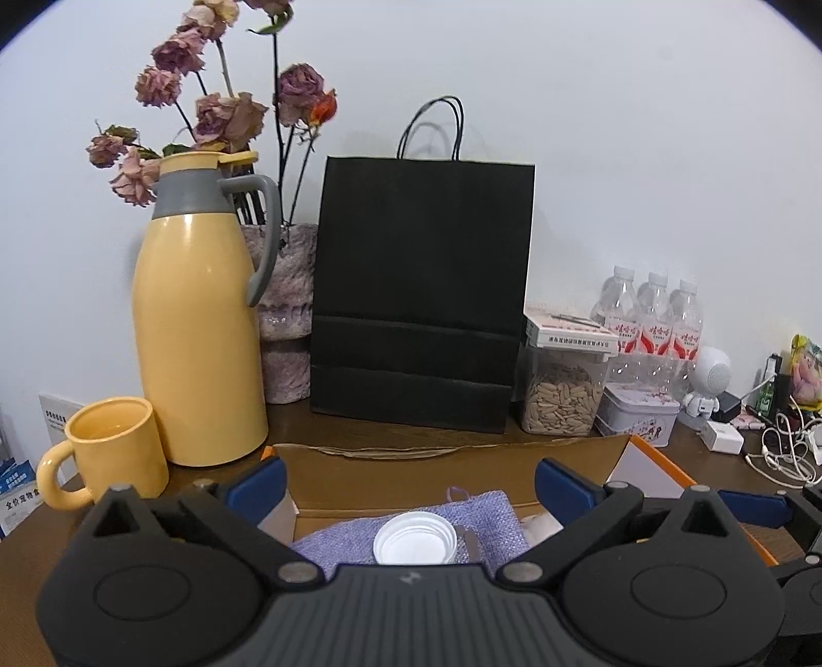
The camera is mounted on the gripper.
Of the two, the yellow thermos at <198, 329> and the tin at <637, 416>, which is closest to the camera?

yellow thermos

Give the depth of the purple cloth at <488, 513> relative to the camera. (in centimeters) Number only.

21.1

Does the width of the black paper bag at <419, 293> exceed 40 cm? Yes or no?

No.

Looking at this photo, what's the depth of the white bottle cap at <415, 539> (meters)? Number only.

0.173

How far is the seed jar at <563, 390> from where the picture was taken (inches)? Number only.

17.3

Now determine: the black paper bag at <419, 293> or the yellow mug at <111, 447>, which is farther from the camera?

black paper bag

